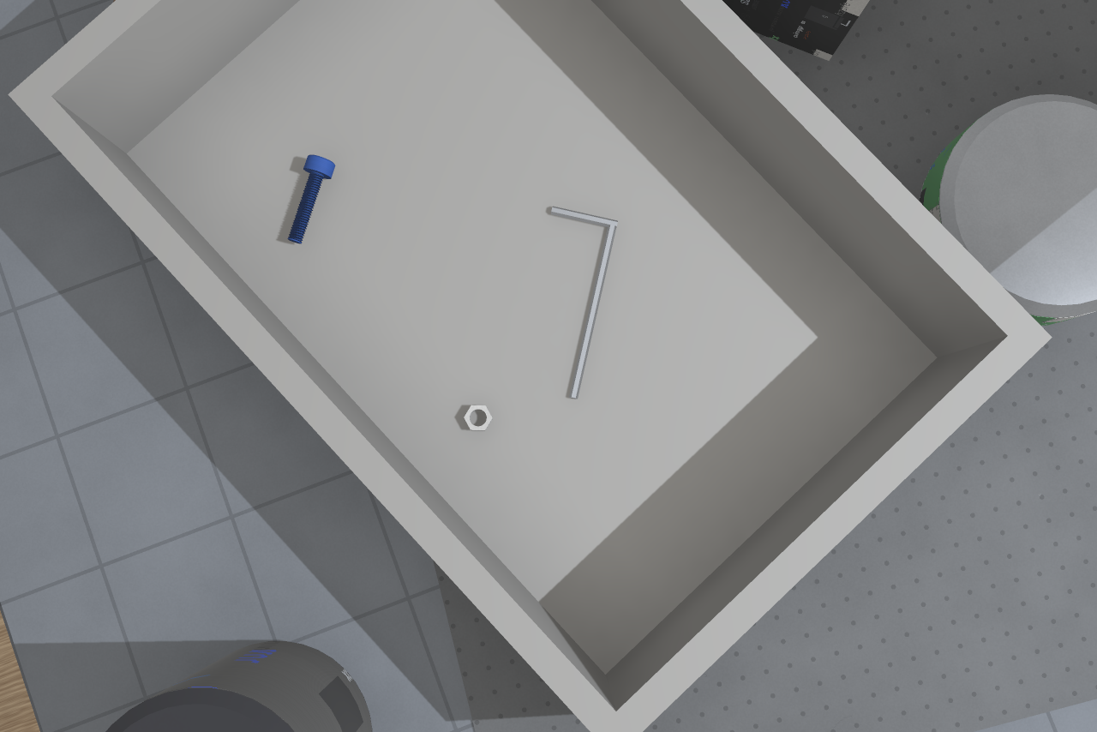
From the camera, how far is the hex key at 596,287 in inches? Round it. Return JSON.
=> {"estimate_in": 18}
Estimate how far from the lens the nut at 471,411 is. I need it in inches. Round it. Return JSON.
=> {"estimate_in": 18}
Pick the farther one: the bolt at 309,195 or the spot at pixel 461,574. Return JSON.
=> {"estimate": "bolt at 309,195"}
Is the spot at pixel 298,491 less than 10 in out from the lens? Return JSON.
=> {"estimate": false}
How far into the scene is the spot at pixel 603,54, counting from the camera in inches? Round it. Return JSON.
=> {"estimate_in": 19}
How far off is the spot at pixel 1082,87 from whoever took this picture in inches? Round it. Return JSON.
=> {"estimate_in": 19}
